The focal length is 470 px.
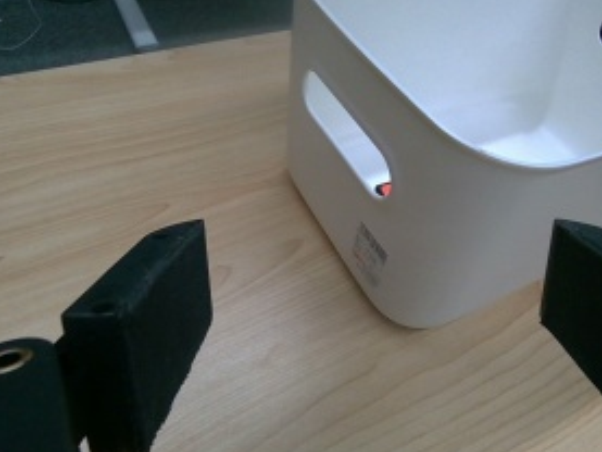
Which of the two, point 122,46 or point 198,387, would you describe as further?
point 122,46

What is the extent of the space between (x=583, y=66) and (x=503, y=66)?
0.061 metres

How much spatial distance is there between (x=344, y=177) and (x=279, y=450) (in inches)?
5.54

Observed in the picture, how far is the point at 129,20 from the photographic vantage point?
1493 millimetres

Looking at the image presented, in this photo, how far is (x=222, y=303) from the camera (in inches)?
10.94

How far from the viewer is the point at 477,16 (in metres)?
0.336

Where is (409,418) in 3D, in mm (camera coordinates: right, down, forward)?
(58, 102, 247)

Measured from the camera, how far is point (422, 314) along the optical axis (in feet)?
0.830

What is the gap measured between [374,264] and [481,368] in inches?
3.62

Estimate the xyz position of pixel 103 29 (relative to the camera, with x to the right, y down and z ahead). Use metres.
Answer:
(-0.627, -0.627, 1.522)

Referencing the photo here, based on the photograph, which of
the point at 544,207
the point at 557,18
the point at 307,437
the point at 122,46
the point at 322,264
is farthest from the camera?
the point at 122,46

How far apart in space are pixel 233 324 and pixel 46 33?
1550 mm

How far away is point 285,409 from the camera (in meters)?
0.244

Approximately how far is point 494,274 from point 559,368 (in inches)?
3.57

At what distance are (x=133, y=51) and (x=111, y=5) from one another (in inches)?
11.19

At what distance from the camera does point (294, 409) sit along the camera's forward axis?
24.4 centimetres

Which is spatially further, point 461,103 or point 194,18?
point 194,18

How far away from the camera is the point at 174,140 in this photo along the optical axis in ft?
1.174

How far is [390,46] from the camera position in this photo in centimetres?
31.9

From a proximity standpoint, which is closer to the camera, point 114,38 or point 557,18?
point 557,18

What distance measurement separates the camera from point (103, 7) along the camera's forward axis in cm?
159.8

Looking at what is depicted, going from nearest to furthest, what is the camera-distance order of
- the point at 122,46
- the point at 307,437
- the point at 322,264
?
the point at 307,437
the point at 322,264
the point at 122,46

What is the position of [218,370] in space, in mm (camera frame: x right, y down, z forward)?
(-43, 77, 253)
